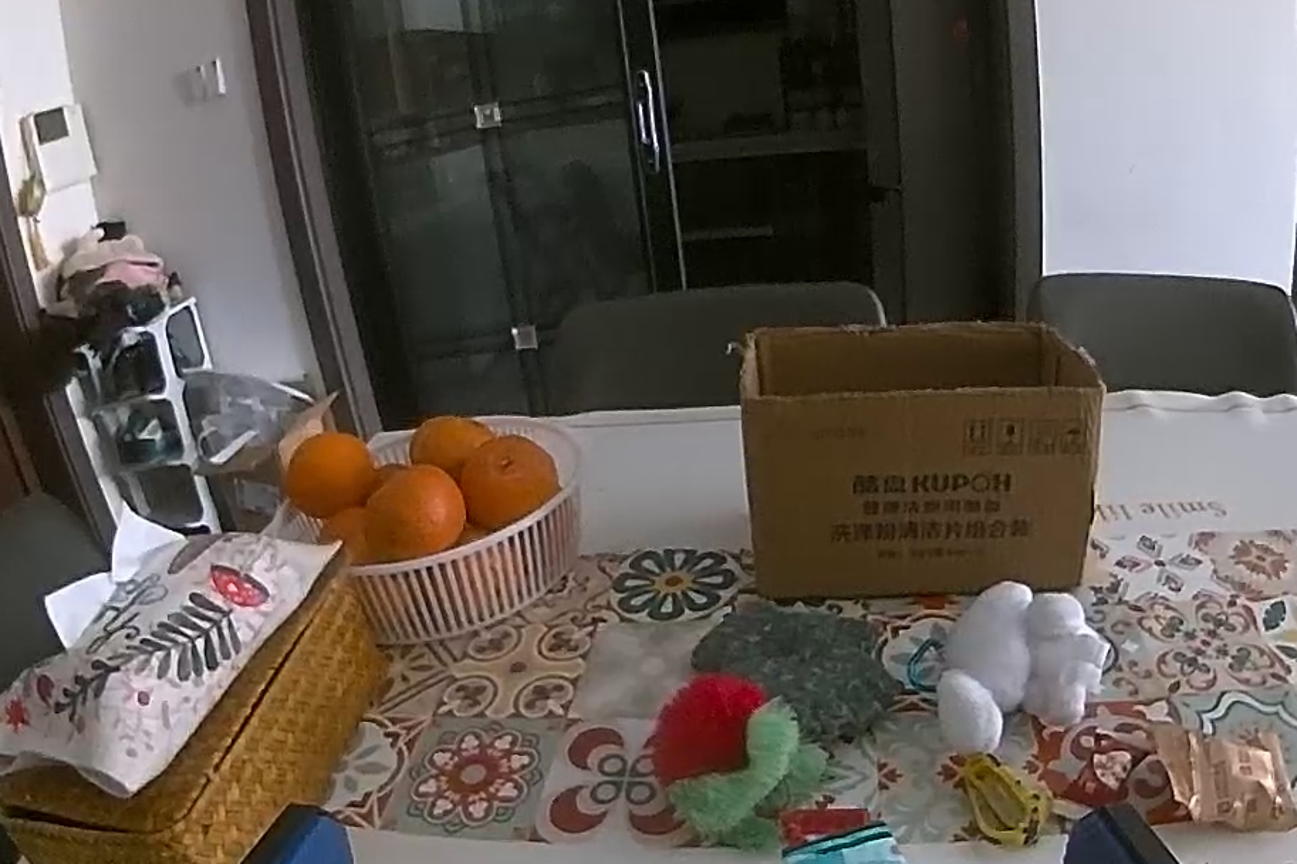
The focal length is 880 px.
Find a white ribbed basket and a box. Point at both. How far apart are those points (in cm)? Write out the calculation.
White ribbed basket: pixel (445, 594), depth ≈ 59.0 cm
Box: pixel (926, 454), depth ≈ 53.6 cm
Gap across the image ≈ 33.3 cm
Depth gap = 59.0 - 53.6 = 5.4 cm
Total distance = √(gap across the image² + depth gap²) = √(33.3² + 5.4²) = 33.7 cm
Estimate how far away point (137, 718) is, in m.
0.349
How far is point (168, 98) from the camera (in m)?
1.508
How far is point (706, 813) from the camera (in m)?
0.417
